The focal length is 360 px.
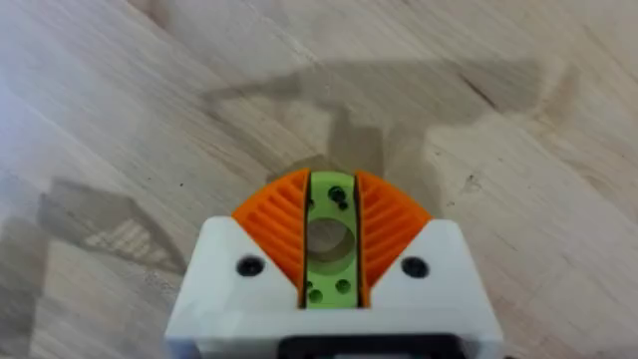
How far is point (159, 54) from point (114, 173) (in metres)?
0.08

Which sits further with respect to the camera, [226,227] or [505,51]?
[505,51]

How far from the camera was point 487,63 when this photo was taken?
0.725 feet

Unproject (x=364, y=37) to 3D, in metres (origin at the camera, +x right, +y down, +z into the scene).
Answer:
(0.025, -0.083, 0.221)

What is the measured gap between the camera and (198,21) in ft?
0.73

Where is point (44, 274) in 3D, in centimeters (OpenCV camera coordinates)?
(-19.8, 7.1, 25.8)

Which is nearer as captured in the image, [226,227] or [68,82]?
[226,227]

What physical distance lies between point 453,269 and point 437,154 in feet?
0.36

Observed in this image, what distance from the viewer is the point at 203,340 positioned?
11.2 cm

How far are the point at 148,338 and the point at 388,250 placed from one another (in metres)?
0.21

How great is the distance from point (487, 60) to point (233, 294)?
0.20 metres

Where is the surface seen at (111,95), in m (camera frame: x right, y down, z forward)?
(-0.135, -0.051, 0.232)

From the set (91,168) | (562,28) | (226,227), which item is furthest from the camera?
(91,168)

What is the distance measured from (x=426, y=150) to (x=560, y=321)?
0.15 metres

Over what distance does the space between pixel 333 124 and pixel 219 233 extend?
0.11 meters

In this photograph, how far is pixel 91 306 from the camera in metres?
0.26

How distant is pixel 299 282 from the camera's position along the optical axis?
138 mm

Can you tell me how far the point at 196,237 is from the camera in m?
0.25

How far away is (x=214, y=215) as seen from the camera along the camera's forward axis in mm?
244

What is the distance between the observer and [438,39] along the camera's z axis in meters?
0.22

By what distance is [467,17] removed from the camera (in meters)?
0.22

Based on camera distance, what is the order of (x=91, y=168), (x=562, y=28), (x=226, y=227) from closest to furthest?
(x=226, y=227)
(x=562, y=28)
(x=91, y=168)

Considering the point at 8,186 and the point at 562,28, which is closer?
the point at 562,28
